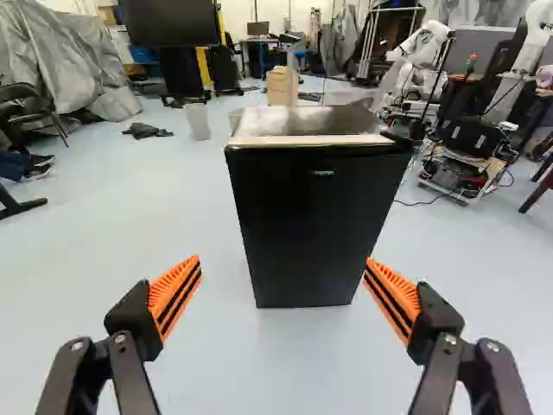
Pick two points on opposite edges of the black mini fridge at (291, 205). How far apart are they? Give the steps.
Physical size ~ 45.6 cm
Opposite edges: (237, 210), (393, 198)
Size in the image = sqrt((393 - 237)**2 + (210 - 198)**2) = 156 px
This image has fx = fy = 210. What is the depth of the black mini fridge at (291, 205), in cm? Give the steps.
Depth = focal length * physical size / size in the image = 210 * 45.6 / 156 = 61.4 cm
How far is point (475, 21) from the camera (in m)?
2.51
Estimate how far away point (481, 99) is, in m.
2.03
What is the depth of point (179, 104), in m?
3.96
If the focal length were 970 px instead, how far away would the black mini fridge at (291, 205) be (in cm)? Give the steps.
Depth = focal length * physical size / size in the image = 970 * 45.6 / 156 = 283.5 cm
